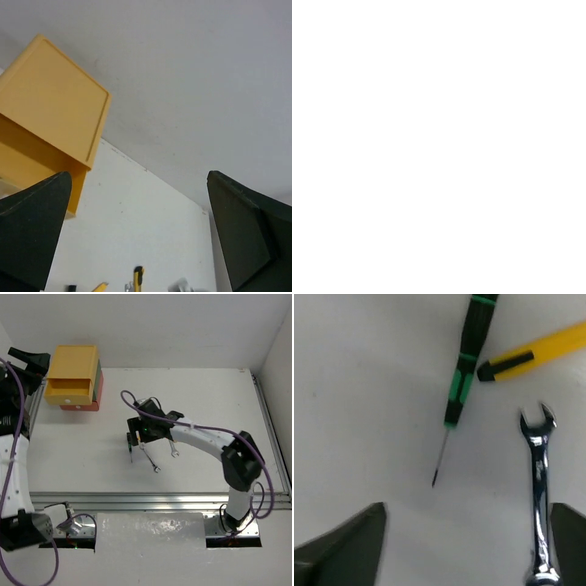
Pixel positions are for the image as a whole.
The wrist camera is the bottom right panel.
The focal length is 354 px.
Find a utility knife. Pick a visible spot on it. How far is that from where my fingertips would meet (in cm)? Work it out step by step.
Where the fingertips would meet: at (466, 510), depth ≈ 14.9 cm
Utility knife: at (565, 340), depth ≈ 21.9 cm
Ahead = object depth - fingertip depth = 21.9 - 14.9 = 7.0 cm
Right of the fingertips ≈ 6.1 cm
Down from the fingertips ≈ -9.4 cm
Straight-line distance = √(ahead² + right² + down²) = √(7.0² + 6.1² + (-9.4)²) = 13.2 cm
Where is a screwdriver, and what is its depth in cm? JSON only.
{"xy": [469, 363], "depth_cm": 22.9}
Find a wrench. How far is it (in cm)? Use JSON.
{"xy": [539, 497], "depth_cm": 25.1}
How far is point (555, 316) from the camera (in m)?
0.221
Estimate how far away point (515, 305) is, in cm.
22.4
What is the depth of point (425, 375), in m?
0.249
